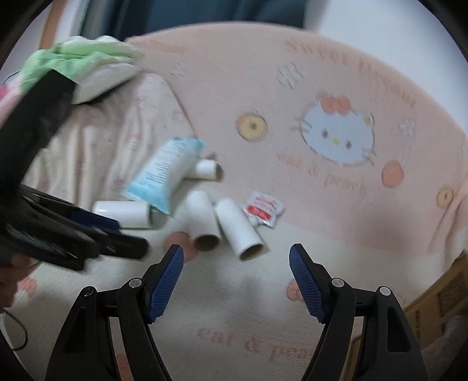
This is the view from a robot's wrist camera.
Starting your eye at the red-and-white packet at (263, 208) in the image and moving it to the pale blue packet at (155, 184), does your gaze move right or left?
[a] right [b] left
b
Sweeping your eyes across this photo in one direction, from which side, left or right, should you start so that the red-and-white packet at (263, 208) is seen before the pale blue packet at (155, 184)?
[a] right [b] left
a
